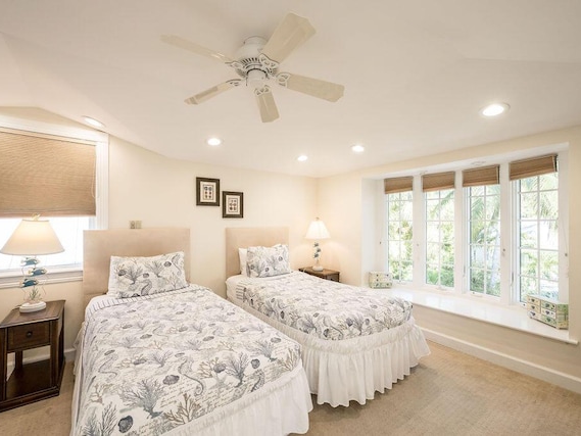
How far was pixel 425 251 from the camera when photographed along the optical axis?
3975 mm

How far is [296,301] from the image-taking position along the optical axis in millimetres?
2478

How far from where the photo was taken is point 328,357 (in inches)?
80.2

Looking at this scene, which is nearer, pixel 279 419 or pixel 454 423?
pixel 279 419

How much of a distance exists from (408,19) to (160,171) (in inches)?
115

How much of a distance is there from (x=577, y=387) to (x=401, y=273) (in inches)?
82.2

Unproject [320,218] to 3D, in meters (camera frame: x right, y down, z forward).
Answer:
(0.51, 0.00, 4.79)

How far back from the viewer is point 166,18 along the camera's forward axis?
1311 mm

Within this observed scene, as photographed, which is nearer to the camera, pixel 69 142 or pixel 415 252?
pixel 69 142

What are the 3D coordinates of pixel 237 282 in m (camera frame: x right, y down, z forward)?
(-0.67, 0.80, 3.32)

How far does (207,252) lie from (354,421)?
2.50 meters

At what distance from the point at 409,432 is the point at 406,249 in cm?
269

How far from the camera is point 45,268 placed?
2585 mm

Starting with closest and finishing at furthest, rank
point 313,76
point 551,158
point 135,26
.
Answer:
1. point 135,26
2. point 313,76
3. point 551,158

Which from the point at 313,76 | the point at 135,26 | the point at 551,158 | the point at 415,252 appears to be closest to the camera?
the point at 135,26

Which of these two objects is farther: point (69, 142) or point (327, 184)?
point (327, 184)

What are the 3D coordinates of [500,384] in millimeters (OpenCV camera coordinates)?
(1805, 1436, 2374)

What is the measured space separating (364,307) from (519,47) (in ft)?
6.48

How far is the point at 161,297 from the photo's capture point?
97.9 inches

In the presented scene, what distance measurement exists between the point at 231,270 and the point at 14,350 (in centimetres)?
219

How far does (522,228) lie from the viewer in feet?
10.3

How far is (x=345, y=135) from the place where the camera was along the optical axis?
112 inches

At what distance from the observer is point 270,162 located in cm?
376
